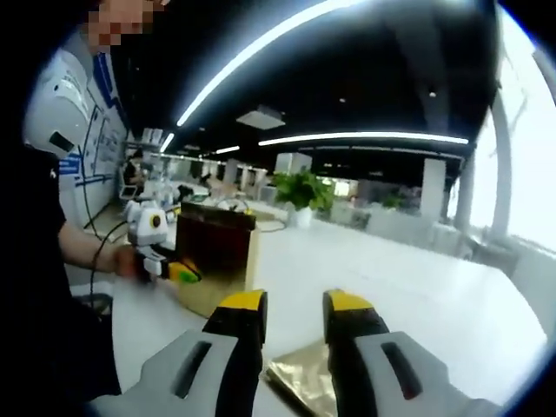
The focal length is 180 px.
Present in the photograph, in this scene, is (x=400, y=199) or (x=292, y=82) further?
(x=400, y=199)

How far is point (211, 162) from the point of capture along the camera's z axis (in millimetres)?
5724

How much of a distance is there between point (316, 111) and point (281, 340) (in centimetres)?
403.1

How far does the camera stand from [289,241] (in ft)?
2.430

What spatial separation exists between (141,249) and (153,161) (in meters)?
6.123

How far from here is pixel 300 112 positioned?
364.6 cm

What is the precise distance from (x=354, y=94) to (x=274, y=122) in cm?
208.5

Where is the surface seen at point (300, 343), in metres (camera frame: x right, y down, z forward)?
(0.012, 0.193, 0.213)

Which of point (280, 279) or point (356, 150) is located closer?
point (280, 279)

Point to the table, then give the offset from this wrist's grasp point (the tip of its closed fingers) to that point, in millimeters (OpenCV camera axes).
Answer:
(417,287), offset (346, 168, 274)

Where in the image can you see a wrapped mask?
(304, 382)

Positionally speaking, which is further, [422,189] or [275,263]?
[422,189]

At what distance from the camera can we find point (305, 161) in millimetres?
6070

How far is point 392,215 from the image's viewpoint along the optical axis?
1.104 meters

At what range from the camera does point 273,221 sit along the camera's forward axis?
1071 mm

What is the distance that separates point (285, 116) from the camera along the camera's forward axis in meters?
3.944

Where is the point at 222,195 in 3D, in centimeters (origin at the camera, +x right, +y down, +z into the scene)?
(-57.8, -11.7, 146.3)

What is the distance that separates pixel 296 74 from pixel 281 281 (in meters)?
3.012

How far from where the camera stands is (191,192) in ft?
3.278
